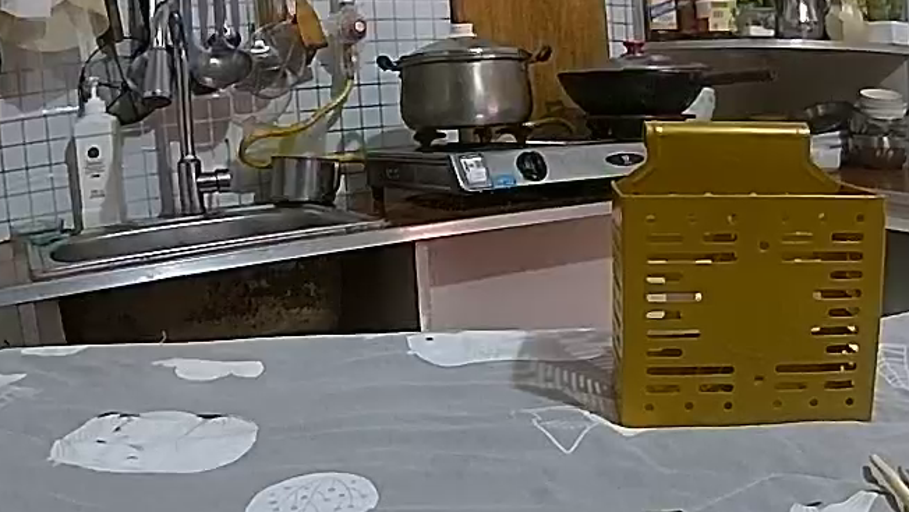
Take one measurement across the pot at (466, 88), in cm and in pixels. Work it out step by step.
Actual size ~ 23.6 cm
Edge pixels: (401, 87), (532, 83)
Size in pixels = sqrt((532 - 401)**2 + (87 - 83)**2) = 131 px
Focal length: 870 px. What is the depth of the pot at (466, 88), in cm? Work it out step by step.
Depth = focal length * actual size / size in pixels = 870 * 23.6 / 131 = 156.7 cm
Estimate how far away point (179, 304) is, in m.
1.198
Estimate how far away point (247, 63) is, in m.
1.567
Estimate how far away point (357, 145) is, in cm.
177.6
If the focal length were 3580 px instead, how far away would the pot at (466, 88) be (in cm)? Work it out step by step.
Depth = focal length * actual size / size in pixels = 3580 * 23.6 / 131 = 644.9 cm
